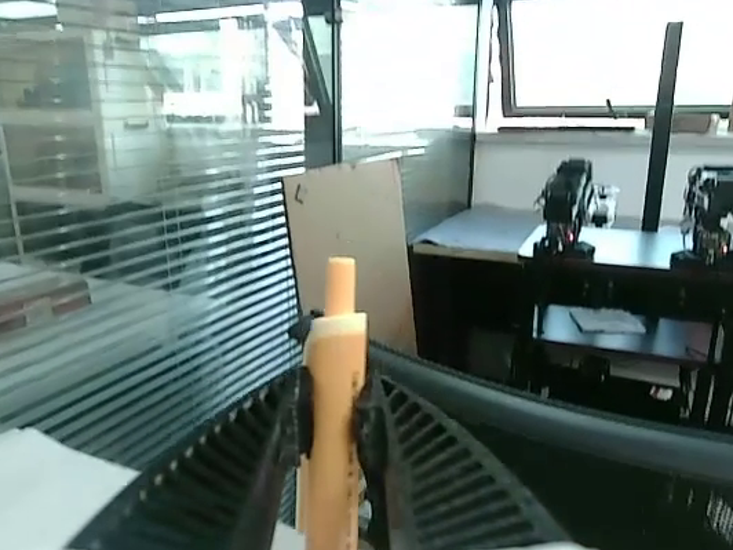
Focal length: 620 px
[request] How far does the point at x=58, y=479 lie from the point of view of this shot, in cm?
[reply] Maybe 57.1 cm.
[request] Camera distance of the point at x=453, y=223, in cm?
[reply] 180.0 cm, roughly.
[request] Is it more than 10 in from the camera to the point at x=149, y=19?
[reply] Yes
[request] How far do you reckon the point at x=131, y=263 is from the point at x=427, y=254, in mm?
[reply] roughly 878 mm
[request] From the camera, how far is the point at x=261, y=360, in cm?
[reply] Maybe 114.1 cm.
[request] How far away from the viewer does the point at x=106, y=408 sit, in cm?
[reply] Roughly 85.6 cm from the viewpoint.
